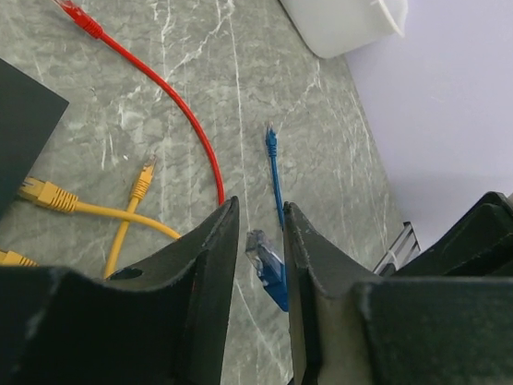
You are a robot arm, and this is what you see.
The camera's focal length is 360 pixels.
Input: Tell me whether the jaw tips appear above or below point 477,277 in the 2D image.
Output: Above.
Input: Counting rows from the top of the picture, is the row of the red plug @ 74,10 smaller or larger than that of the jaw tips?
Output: Smaller.
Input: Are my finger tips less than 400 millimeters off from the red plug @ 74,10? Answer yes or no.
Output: Yes.
